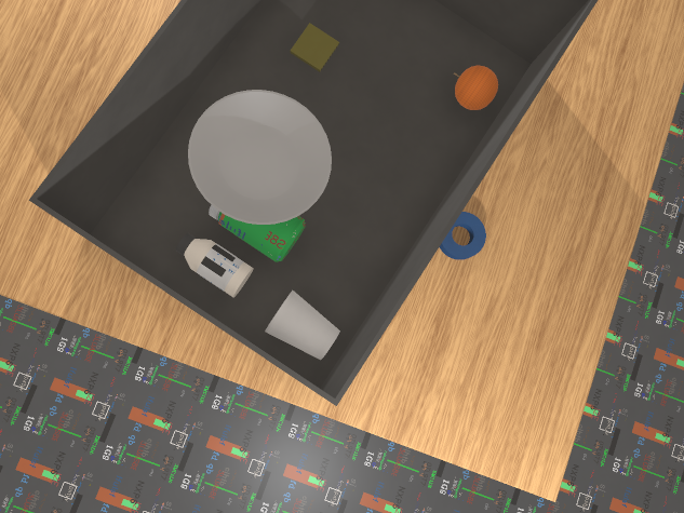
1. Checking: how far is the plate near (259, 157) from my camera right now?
0.900m
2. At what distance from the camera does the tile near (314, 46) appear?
0.997m
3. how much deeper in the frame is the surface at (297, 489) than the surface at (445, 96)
0.757m
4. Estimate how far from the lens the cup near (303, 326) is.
0.875m
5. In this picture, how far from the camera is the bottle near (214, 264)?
0.889m
